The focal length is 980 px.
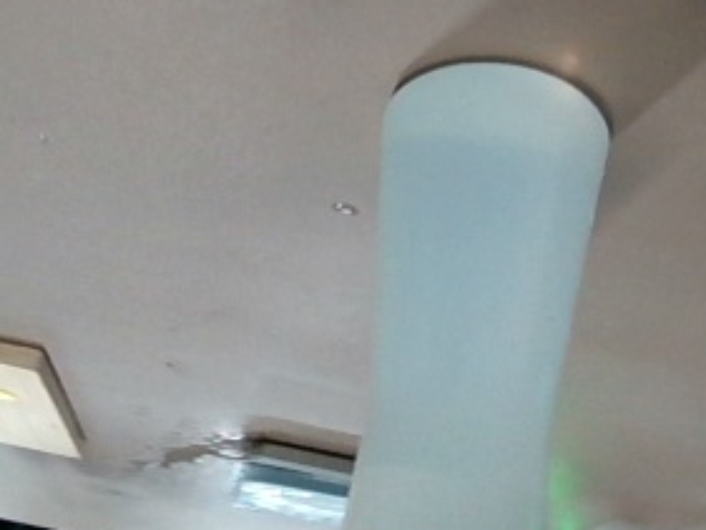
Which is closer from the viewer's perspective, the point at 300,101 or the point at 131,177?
the point at 300,101

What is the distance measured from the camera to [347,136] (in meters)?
0.34

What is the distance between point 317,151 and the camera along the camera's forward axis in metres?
0.35

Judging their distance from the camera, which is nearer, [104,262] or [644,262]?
[644,262]

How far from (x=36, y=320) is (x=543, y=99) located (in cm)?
43.4

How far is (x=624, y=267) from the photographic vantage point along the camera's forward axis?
0.40m

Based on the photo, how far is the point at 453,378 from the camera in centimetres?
25.5

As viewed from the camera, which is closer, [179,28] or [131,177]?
[179,28]

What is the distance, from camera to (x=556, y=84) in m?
0.28

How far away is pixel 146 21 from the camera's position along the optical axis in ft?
0.96

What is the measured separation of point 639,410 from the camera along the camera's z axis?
22.84 inches

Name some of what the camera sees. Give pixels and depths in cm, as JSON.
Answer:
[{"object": "bottle", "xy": [476, 350], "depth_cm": 25.7}]

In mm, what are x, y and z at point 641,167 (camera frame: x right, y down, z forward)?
(96, -33, 321)

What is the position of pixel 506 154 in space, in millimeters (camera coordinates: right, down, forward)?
(43, -32, 274)

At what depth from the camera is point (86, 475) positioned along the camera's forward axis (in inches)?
47.44

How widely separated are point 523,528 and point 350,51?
14.4cm

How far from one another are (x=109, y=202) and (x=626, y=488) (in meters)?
0.53

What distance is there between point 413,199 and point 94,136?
0.15 m
